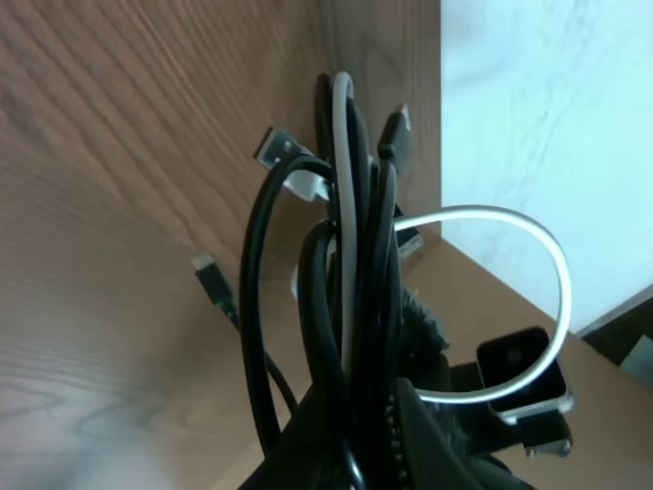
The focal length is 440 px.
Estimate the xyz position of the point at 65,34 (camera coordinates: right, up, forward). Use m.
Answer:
(-0.133, 0.108, 0.237)

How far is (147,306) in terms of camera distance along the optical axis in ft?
1.393

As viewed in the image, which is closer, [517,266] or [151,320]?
[151,320]

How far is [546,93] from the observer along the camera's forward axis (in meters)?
0.429

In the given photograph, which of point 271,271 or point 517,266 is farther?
point 517,266

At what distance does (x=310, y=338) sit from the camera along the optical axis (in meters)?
0.085

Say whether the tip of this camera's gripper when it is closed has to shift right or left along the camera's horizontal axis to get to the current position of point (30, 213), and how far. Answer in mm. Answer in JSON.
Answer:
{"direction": "left", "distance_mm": 188}

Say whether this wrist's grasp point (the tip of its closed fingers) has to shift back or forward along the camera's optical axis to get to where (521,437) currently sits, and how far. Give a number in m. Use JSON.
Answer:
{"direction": "forward", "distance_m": 0.125}

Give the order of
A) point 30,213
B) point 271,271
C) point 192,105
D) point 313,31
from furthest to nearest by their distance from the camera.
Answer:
point 271,271 → point 313,31 → point 192,105 → point 30,213

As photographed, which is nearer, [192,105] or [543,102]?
[192,105]

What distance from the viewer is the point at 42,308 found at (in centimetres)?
33.9

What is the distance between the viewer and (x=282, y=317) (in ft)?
2.178

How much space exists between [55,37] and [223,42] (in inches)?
3.99

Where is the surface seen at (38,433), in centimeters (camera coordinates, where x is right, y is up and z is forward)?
(-26.5, -17.4, 42.9)

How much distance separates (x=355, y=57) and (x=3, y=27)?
0.269 metres

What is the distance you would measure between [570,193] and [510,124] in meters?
0.118

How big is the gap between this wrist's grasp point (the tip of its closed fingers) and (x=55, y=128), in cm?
25.4

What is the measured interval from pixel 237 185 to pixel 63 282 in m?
0.154

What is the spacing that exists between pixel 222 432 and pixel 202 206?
539 mm

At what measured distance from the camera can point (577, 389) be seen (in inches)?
32.95

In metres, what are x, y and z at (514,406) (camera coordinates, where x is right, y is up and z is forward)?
(0.099, -0.084, 0.223)

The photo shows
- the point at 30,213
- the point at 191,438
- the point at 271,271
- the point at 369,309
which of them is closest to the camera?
the point at 369,309

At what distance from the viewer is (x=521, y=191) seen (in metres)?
0.609

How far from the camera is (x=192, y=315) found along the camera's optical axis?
19.20 inches

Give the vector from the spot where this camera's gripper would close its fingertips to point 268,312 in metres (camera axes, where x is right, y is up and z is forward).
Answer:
(-0.085, -0.059, 0.523)

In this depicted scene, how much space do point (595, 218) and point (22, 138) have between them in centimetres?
57.4

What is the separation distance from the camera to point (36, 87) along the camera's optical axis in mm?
243
